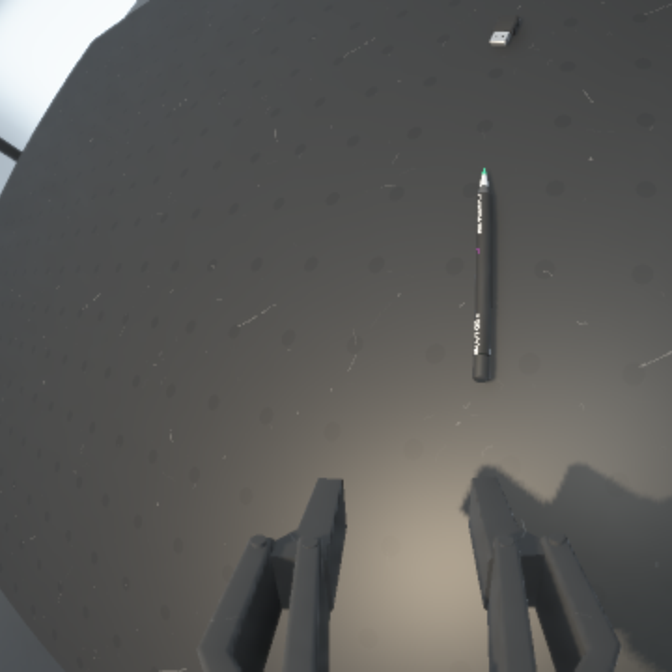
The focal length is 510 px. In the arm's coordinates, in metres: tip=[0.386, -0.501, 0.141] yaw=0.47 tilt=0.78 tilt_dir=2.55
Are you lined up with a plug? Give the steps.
Plug: at (504, 30)
Where the gripper would land if lowered vertically: (467, 510)
Offset right in the image ≈ 0.051 m
Offset up in the image ≈ 0.316 m
Image right, in the arm's axes = (cos(yaw), sin(yaw)) = (cos(0.47), sin(0.47)) = (0.892, 0.453)
Image up, in the arm's axes = (-sin(yaw), cos(yaw)) = (-0.453, 0.892)
Move = offset right * image right + offset up * image up = 0.051 * (0.892, 0.453) + 0.316 * (-0.453, 0.892) = (-0.098, 0.305) m
Target = tip + move = (0.386, -0.501) + (-0.098, 0.305) = (0.288, -0.196) m
Length of the move = sqrt((-0.098)^2 + 0.305^2) = 0.320 m
Lined up (within 0.02 m)? 0.320 >= 0.02, so no
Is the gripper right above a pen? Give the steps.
Pen: at (482, 284)
Where the gripper would land if lowered vertically: (467, 510)
Offset right in the image ≈ 0.015 m
Offset up in the image ≈ 0.111 m
Image right, in the arm's axes = (cos(yaw), sin(yaw)) = (cos(0.47), sin(0.47)) = (0.892, 0.453)
Image up, in the arm's axes = (-sin(yaw), cos(yaw)) = (-0.453, 0.892)
Move = offset right * image right + offset up * image up = 0.015 * (0.892, 0.453) + 0.111 * (-0.453, 0.892) = (-0.037, 0.106) m
Target = tip + move = (0.386, -0.501) + (-0.037, 0.106) = (0.349, -0.395) m
Length of the move = sqrt((-0.037)^2 + 0.106^2) = 0.112 m
Lined up (within 0.02 m)? 0.112 >= 0.02, so no
